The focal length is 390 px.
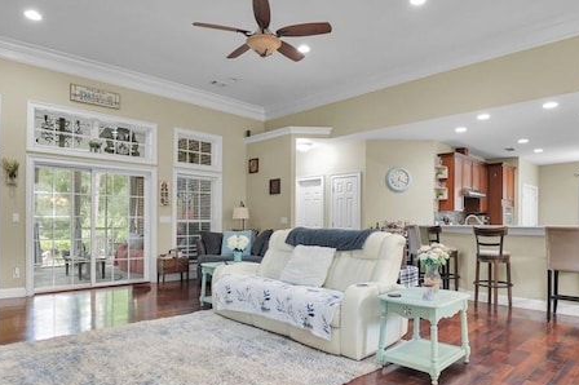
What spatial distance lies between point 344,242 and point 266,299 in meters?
0.93

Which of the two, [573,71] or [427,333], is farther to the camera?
[573,71]

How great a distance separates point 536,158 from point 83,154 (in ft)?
32.1

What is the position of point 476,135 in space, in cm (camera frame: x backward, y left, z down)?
(-691, -336, -102)

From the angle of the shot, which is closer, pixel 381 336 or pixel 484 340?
pixel 381 336

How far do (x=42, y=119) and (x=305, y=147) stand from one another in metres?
4.62

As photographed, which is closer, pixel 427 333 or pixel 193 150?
pixel 427 333

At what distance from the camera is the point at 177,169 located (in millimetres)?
7301

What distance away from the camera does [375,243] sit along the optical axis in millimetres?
3515

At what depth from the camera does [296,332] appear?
3.36m

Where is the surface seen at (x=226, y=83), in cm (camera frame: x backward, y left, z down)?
(-710, 110, -191)

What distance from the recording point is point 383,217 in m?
7.34

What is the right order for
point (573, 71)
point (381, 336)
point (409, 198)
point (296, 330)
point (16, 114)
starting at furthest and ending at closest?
point (409, 198), point (16, 114), point (573, 71), point (296, 330), point (381, 336)

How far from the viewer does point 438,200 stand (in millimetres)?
7678

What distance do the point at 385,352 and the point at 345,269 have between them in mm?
931

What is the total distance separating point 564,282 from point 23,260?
7.21 meters

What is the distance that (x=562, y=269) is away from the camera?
4.15 metres

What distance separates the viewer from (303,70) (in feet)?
20.9

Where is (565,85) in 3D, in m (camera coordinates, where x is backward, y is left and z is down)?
(-4.64, -3.33, -1.27)

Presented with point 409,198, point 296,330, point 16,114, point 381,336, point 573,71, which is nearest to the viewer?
point 381,336

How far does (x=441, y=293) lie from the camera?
2879 millimetres

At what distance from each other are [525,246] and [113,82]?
6705 mm

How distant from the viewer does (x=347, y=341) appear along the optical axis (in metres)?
2.96
